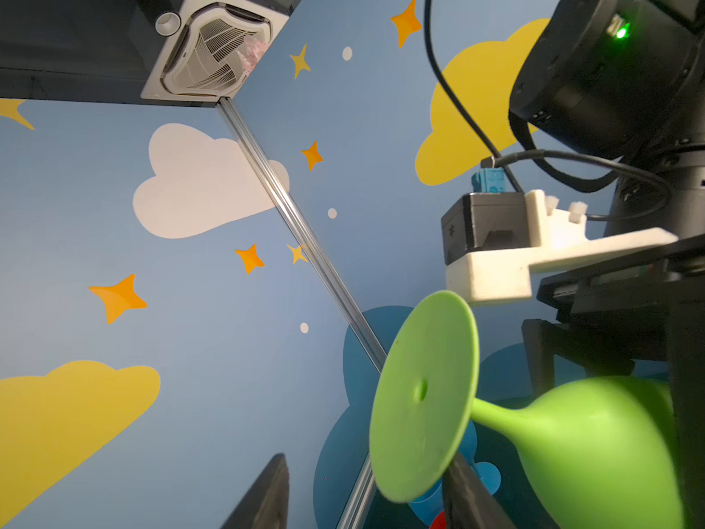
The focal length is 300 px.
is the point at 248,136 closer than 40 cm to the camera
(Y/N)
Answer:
N
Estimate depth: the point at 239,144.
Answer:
around 77.3 cm
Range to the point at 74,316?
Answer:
around 41.3 cm
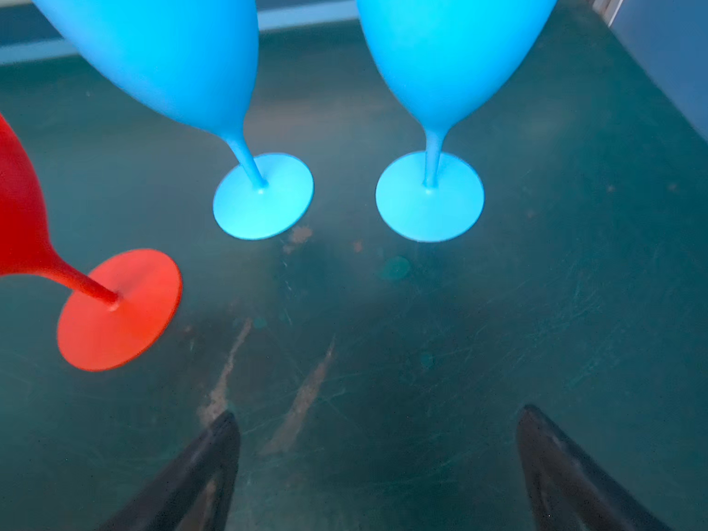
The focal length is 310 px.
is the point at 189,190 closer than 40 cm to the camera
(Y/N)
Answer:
Y
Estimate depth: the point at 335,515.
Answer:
around 14.5 cm
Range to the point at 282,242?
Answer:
around 21.4 cm
